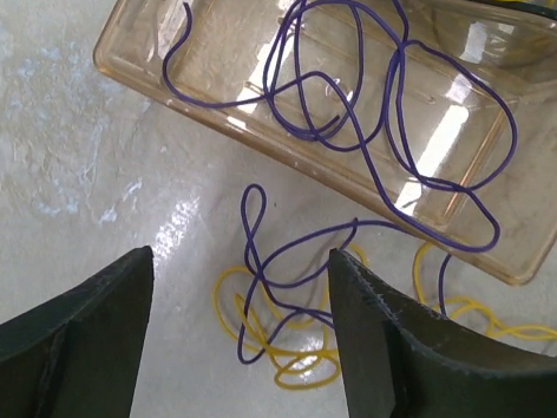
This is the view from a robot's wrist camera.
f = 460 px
<question>Need to know how much deeper pixel (483, 228) is than the amber tray at (145, 4).
a. 1.4 inches b. 0.9 inches</question>
<answer>a.</answer>
<question>how far behind pixel (505, 354), depth-wise, is pixel (305, 356)?
a. 6.0 inches b. 2.9 inches</question>
<answer>a.</answer>
<question>How far off is pixel (48, 371) from whoever took this picture?
a. 1.8 inches b. 5.0 inches c. 3.0 inches</question>
<answer>c.</answer>
<question>Find the distance between pixel (343, 98) and the camera.
a. 8.1 inches b. 16.9 inches c. 11.7 inches d. 5.6 inches</question>
<answer>a.</answer>
<question>How far away does pixel (130, 117) sit from the point where this was shot?
a. 4.5 inches b. 8.2 inches</question>
<answer>b.</answer>
